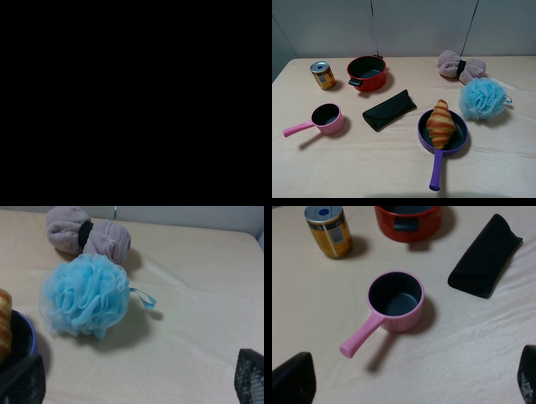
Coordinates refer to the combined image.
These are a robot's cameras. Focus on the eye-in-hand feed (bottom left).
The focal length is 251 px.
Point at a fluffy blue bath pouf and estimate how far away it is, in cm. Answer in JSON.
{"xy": [84, 297], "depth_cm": 36.0}
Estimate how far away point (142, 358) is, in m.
0.41
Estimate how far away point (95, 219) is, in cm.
65.4
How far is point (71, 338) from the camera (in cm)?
42.0
